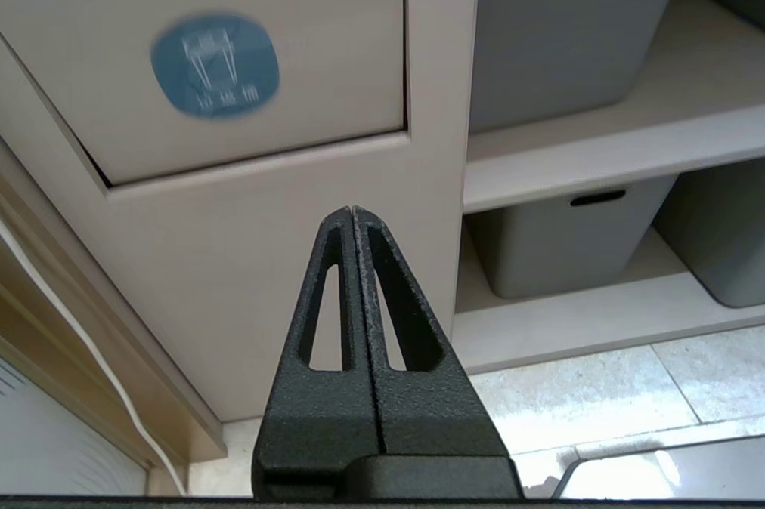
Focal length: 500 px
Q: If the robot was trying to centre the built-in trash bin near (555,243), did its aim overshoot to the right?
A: no
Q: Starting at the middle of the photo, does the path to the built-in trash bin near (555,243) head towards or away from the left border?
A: away from
